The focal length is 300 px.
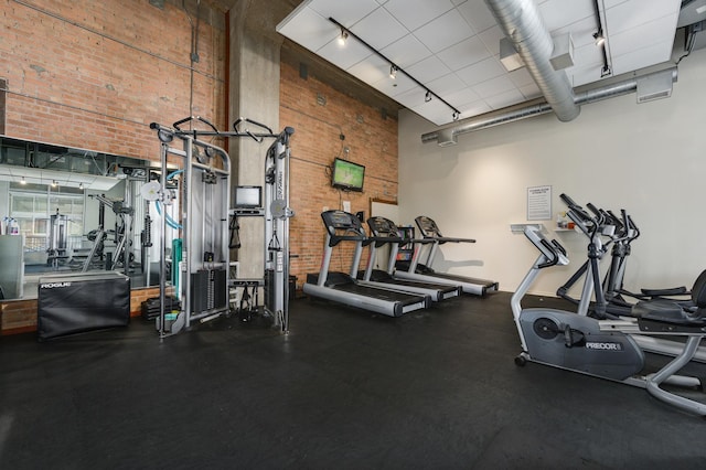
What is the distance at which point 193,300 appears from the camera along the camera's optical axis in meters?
3.68

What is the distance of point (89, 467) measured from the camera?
144cm

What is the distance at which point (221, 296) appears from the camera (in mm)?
4070

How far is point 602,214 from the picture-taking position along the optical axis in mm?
3816

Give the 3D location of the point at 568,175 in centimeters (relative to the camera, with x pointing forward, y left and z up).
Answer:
(572, -409, 112)

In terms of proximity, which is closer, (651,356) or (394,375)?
(394,375)

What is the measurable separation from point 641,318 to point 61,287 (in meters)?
5.27

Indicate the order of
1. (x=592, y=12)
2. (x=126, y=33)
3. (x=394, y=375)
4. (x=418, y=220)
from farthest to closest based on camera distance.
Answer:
1. (x=418, y=220)
2. (x=126, y=33)
3. (x=592, y=12)
4. (x=394, y=375)

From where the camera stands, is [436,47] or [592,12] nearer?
[592,12]

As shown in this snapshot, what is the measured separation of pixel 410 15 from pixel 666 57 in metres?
3.81

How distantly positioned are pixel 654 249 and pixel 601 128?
2.25 m

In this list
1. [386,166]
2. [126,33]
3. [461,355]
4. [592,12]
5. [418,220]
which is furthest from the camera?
[386,166]

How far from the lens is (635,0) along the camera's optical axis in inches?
129

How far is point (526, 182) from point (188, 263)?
20.5 ft

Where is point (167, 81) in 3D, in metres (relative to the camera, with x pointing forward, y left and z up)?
(4.47, 2.75, 2.28)

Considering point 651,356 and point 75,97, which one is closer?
point 651,356

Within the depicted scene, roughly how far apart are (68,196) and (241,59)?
3078mm

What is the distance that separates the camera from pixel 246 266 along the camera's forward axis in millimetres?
4754

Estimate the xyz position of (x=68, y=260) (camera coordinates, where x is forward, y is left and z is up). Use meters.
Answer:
(3.70, 3.49, -0.32)

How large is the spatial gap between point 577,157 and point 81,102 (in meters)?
7.81

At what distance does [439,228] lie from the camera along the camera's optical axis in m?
7.43

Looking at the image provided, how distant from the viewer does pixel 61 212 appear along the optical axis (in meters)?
3.65

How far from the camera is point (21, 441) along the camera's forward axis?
5.30 feet
